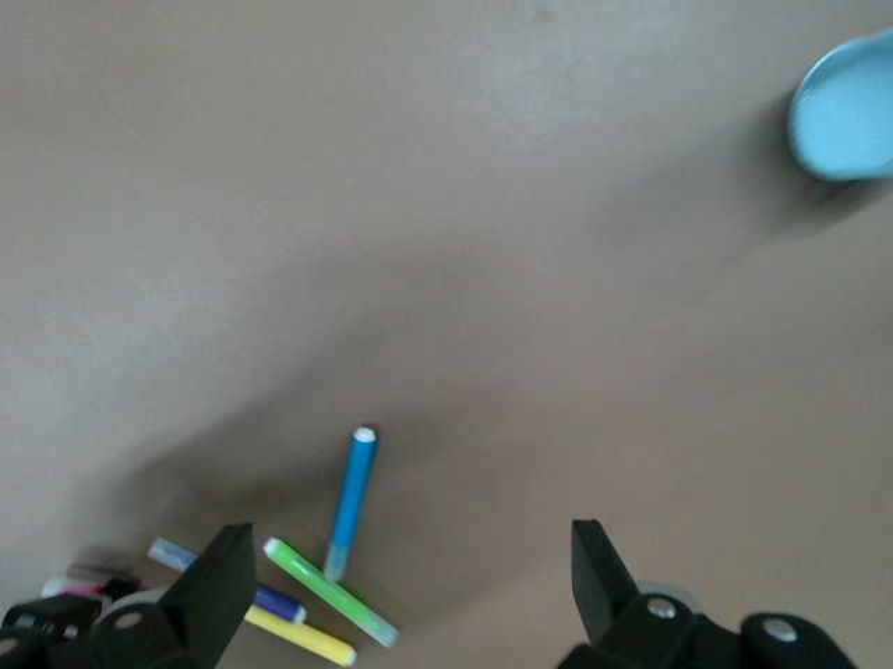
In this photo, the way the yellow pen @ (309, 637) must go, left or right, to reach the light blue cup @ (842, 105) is right.
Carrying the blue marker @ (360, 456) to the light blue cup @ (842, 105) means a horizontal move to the right in the frame.
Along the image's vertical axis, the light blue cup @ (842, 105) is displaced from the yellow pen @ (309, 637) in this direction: up.
